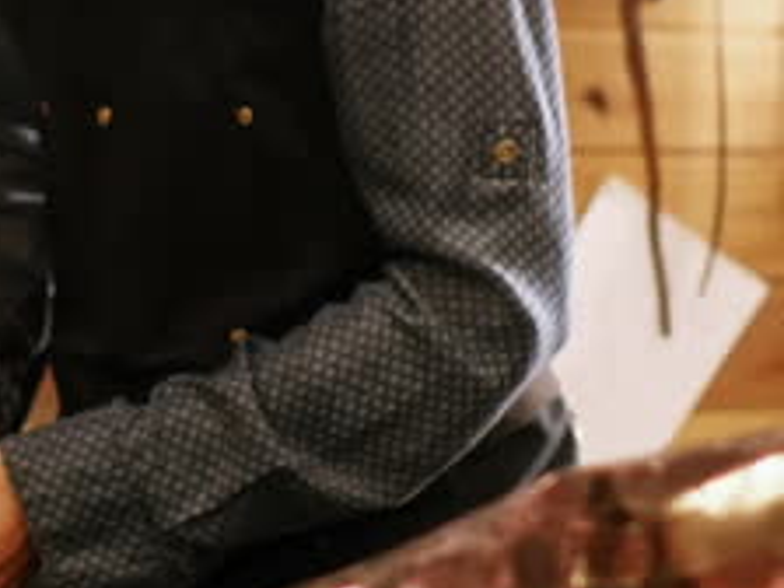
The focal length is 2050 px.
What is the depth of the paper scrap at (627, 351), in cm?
265.8
